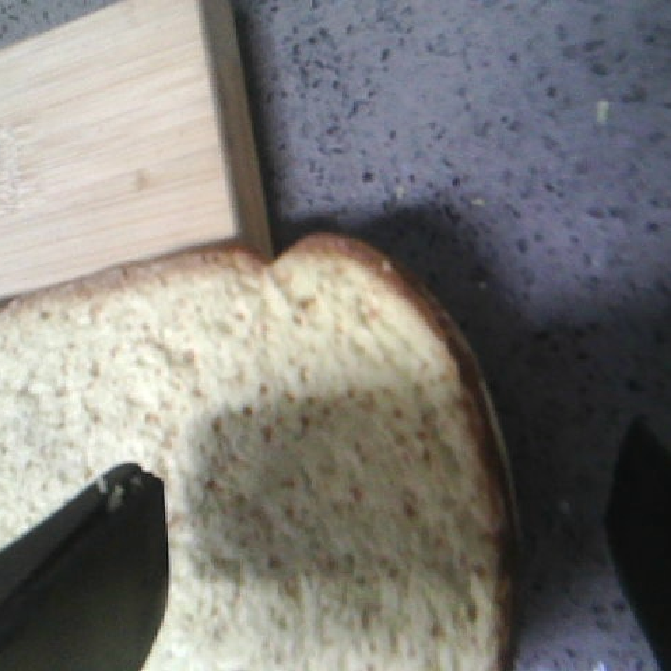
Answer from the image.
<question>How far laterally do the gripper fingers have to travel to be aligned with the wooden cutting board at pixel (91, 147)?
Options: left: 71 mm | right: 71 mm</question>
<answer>left: 71 mm</answer>
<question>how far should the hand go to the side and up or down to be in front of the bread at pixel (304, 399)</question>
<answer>Left: 16 mm / up: 9 mm.</answer>
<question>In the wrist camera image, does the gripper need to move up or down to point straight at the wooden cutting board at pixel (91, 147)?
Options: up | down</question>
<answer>up</answer>
